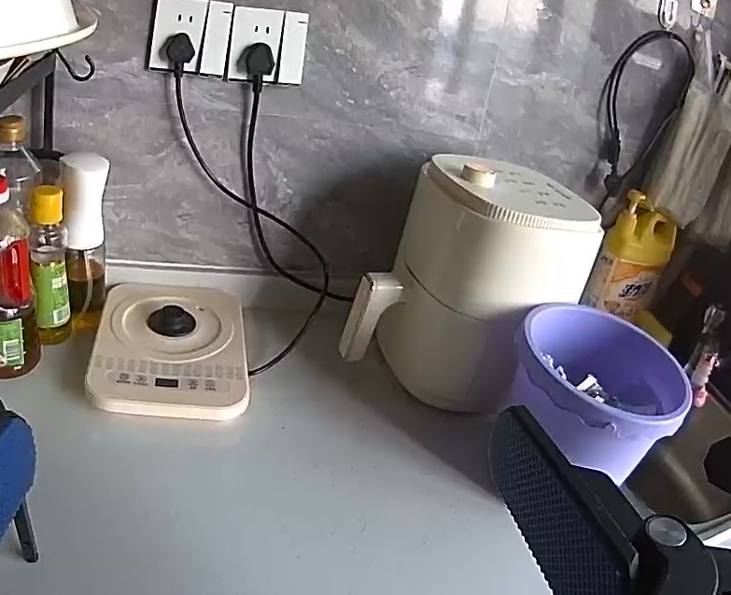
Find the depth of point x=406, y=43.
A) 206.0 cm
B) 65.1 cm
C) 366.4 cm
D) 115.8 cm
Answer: B
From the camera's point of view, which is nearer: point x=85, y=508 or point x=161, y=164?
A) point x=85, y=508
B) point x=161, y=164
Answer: A
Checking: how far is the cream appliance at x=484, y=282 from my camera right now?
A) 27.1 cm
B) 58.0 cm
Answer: B
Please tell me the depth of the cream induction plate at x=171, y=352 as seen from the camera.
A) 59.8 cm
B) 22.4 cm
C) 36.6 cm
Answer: A
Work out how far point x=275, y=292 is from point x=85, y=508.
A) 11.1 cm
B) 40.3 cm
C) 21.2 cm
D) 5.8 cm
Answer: B
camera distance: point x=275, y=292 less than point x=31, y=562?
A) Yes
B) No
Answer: B
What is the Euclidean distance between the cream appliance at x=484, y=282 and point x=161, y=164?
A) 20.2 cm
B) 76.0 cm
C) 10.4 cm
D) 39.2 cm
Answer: D
